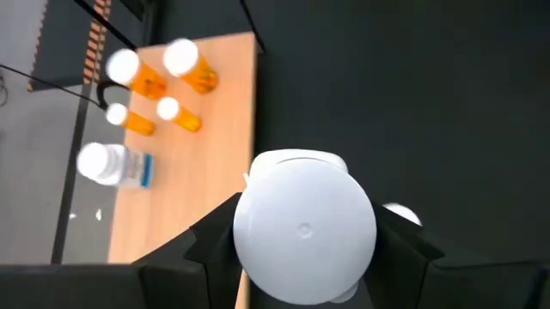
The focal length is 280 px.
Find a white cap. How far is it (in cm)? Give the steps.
Position in the image: (180, 59)
Endpoints: (165, 67), (196, 46)
Apparent span = sqrt((196 - 165)**2 + (67 - 46)**2) = 37 px
Actual span ~ 4.8 cm
Depth = focal length * actual span / apparent span = 280 * 4.8 / 37 = 36.3 cm
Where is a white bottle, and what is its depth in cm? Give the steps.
Position in the image: (117, 166)
Endpoints: (113, 184), (116, 144)
Apparent span = sqrt((116 - 113)**2 + (184 - 144)**2) = 40 px
Actual span ~ 4.9 cm
Depth = focal length * actual span / apparent span = 280 * 4.9 / 40 = 34.3 cm
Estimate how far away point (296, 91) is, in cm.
41.3
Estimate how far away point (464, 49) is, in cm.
36.3
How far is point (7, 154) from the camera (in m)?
1.273
